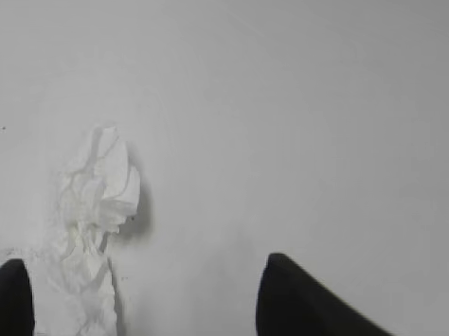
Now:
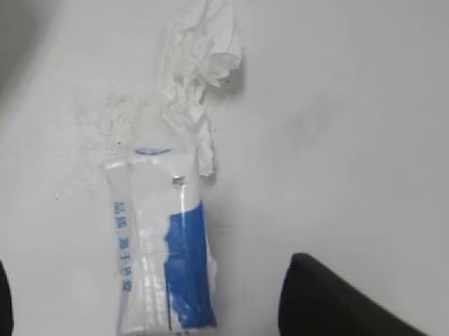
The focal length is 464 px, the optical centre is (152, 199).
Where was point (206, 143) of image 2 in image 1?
[108, 304]
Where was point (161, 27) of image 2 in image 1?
[52, 165]
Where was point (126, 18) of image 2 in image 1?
[11, 157]
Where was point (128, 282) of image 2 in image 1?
out of view
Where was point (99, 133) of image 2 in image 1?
out of view
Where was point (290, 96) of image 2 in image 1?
[205, 230]
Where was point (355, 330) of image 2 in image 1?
on the gripper
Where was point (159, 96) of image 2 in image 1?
[49, 248]
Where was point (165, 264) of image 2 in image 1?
out of view
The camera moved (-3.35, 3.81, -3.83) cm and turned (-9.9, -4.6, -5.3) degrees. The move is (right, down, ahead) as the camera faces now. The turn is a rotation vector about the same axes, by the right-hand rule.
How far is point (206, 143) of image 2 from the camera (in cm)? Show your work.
Match in image 1: (108, 304)
Lens distortion: small
Corrected for the turn = (108, 304) rotated by (9.9, 4.6, 5.3) degrees = (140, 219)
Shift in y = 219 − 143 = 76 px
Pixels from centre = 219 − 199 = 20 px
Depth = (focal length × move down − pixels from centre × move ahead) ÷ shift = (464 × 3.81 − 20 × (-3.83)) ÷ 76 = (1767.84 − (-76.6)) ÷ 76 = 1844.44 ÷ 76 = 24.3 cm
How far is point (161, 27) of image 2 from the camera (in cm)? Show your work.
Match in image 1: (52, 165)
Lens distortion: small
Corrected for the turn = (52, 165) rotated by (9.9, 4.6, 5.3) degrees = (95, 76)
Shift in x = 95 − 161 = -66 px
Pixels from centre = 95 − 152 = -57 px
Depth = (focal length × move right − pixels from centre × move ahead) ÷ shift = (464 × (-3.35) − (-57) × (-3.83)) ÷ (-66) = (-1554.4 − 218.31) ÷ (-66) = -1772.71 ÷ (-66) = 26.9 cm
